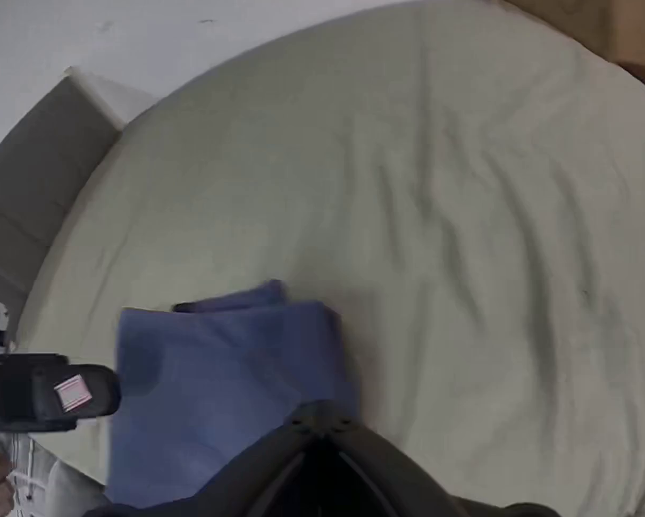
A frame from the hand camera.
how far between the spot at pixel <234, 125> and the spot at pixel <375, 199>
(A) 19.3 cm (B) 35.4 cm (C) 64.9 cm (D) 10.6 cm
B
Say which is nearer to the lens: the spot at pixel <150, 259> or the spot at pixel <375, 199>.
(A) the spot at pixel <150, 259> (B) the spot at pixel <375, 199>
B
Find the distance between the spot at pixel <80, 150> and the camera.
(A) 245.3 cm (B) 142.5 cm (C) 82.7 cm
C
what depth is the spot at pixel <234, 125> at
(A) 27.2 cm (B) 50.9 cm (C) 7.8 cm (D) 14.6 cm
B
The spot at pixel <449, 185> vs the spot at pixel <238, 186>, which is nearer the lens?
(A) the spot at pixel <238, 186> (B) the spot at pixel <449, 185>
B
